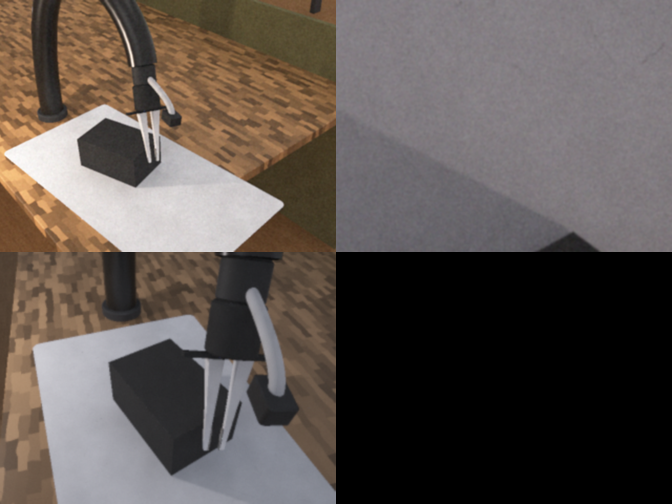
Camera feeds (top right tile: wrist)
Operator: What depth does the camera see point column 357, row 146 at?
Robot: About 19.0cm from the camera.
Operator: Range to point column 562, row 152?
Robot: The depth is 20.6cm.
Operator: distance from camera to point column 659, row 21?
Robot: Maybe 21.0cm.
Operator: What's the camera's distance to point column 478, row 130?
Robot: Roughly 19.9cm from the viewpoint.
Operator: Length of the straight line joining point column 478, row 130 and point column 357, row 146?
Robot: ~3.7cm
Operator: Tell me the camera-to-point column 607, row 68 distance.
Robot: It's about 20.7cm away.
